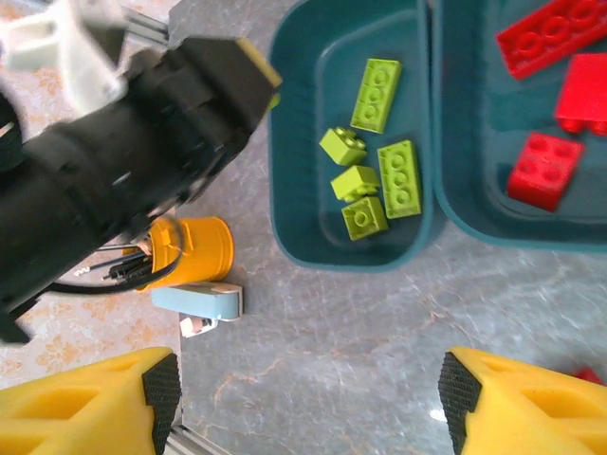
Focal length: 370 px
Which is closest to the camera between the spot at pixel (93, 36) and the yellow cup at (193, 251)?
The spot at pixel (93, 36)
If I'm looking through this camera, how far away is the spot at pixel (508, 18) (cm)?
27.7 centimetres
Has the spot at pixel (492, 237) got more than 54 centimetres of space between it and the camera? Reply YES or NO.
NO
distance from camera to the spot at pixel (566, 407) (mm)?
69 millimetres
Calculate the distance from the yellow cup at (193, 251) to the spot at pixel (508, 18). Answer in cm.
39.7 centimetres
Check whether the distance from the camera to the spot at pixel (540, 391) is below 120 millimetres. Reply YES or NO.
YES
